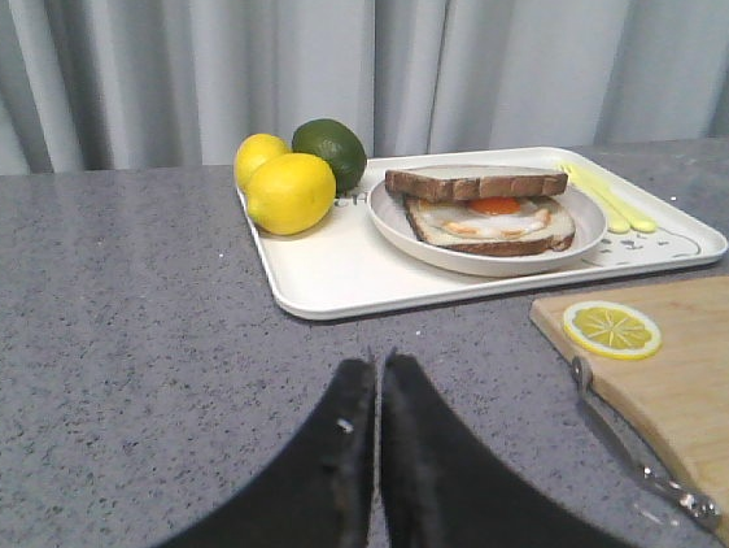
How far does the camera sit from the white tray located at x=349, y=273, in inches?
18.8 inches
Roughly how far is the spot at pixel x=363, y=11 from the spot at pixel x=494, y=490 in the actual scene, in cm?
62.4 centimetres
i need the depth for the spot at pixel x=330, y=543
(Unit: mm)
65 millimetres
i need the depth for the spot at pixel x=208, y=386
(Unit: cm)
36.6 centimetres
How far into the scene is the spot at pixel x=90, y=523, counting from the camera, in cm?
28.6 centimetres
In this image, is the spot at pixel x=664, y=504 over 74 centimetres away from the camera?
No
